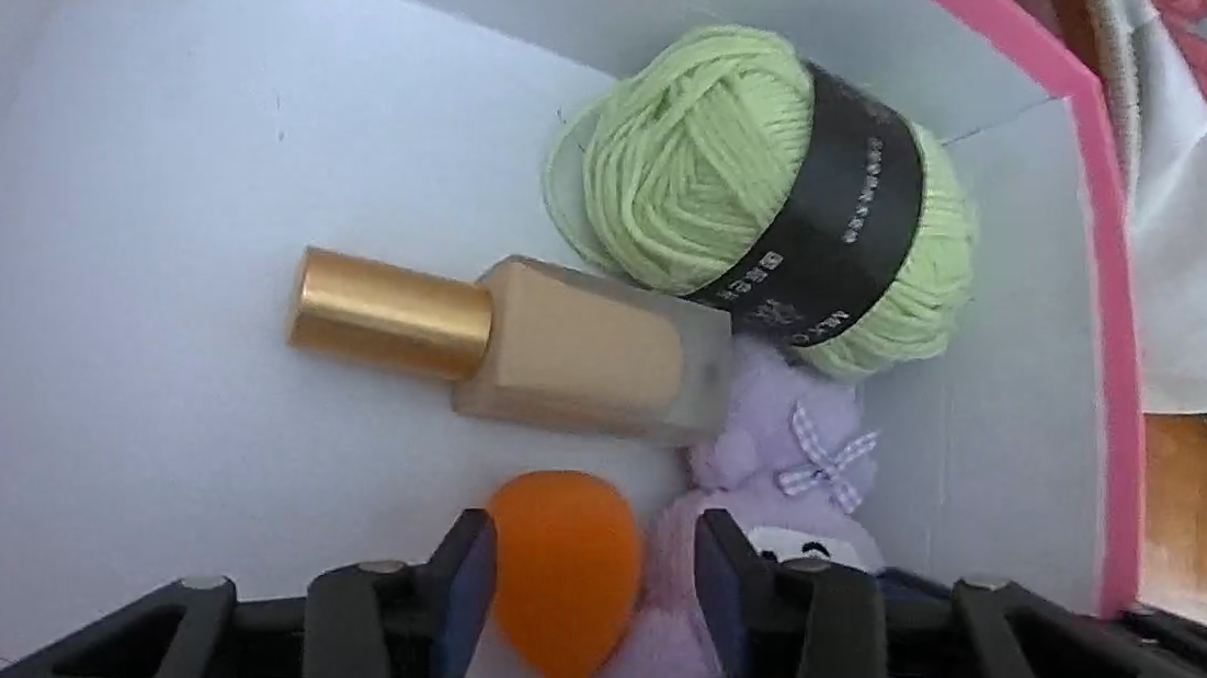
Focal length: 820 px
- Which side of the gold cap at (x=359, y=309), right or left from the camera's view, is nearer to the green yarn ball for a hand to reach in?
- right
- Using pixel coordinates with the origin at the top-left corner, does the gold cap at (x=359, y=309) have a smaller x value than the green yarn ball?
- yes
- Suppose the orange sponge egg at (x=566, y=531) gets carried past the purple plush toy to its far side. Would it go left or right across the image?
- right
- Which side edge of the image is the purple plush toy not close to, left or right?
- left
